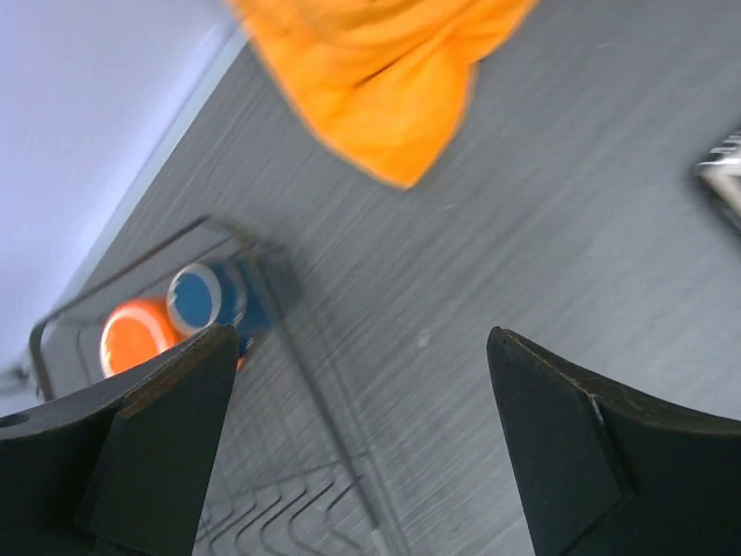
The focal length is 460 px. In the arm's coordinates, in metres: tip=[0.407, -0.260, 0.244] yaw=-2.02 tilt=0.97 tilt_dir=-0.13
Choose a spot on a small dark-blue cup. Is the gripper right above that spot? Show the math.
Small dark-blue cup: pixel (208, 298)
Spot straight below the gripper: (482, 311)
Error right in the image ≈ -0.176 m
Error up in the image ≈ 0.010 m
Image right, in the arm's axes = (cos(yaw), sin(yaw)) = (cos(-2.02), sin(-2.02)) = (-0.434, -0.901)
Image up, in the arm's axes = (-sin(yaw), cos(yaw)) = (0.901, -0.434)
Move = error right × image right + error up × image up = -0.176 × (-0.434, -0.901) + 0.010 × (0.901, -0.434) = (0.085, 0.154) m
New position = tip + move = (0.407, -0.260) + (0.085, 0.154) = (0.492, -0.106) m
Distance to move = √(0.085² + 0.154²) = 0.176 m
Lined up (within 0.02 m)? 0.176 ≥ 0.02, so no
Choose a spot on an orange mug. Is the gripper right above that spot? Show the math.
Orange mug: pixel (137, 336)
Spot straight below the gripper: (482, 311)
Error right in the image ≈ -0.247 m
Error up in the image ≈ -0.020 m
Image right, in the arm's axes = (cos(yaw), sin(yaw)) = (cos(-2.02), sin(-2.02)) = (-0.434, -0.901)
Image up, in the arm's axes = (-sin(yaw), cos(yaw)) = (0.901, -0.434)
Move = error right × image right + error up × image up = -0.247 × (-0.434, -0.901) + (-0.020) × (0.901, -0.434) = (0.089, 0.231) m
New position = tip + move = (0.407, -0.260) + (0.089, 0.231) = (0.496, -0.029) m
Distance to move = √(0.089² + 0.231²) = 0.248 m
Lined up (within 0.02 m)? 0.248 ≥ 0.02, so no
